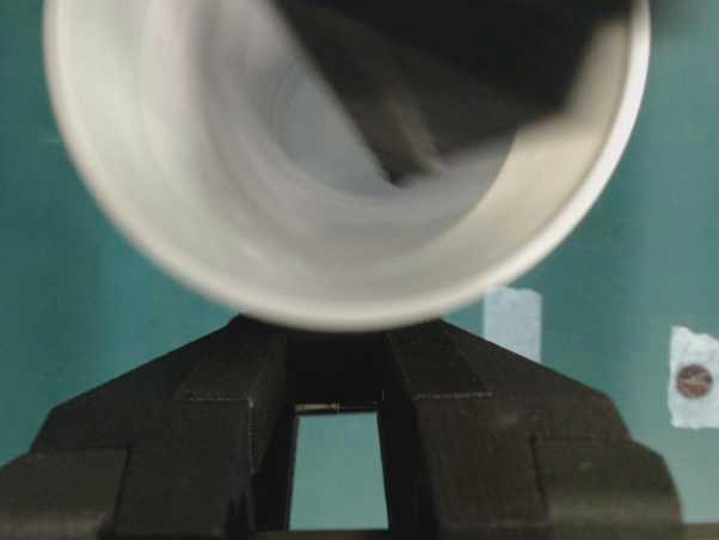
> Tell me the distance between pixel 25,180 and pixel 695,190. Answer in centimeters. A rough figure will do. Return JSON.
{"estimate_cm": 21}
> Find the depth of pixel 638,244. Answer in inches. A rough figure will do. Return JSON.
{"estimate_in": 9}
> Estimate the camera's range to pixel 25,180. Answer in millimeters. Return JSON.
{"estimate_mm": 244}
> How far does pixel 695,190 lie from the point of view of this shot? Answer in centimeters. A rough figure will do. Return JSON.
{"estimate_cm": 24}
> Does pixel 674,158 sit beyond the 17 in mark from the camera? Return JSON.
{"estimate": false}
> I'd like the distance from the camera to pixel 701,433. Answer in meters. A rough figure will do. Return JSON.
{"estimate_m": 0.24}
